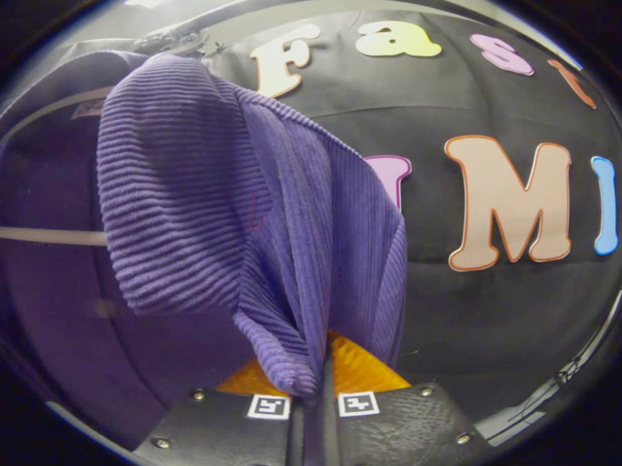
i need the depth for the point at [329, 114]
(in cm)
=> Roughly 49.5 cm from the viewpoint.
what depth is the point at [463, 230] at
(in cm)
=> Around 39.8 cm.
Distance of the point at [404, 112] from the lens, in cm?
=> It's roughly 41.6 cm from the lens.
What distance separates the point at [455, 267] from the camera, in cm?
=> Estimated at 41.5 cm.
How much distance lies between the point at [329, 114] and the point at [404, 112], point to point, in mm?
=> Roughly 183 mm in a straight line.
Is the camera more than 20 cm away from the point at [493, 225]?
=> Yep
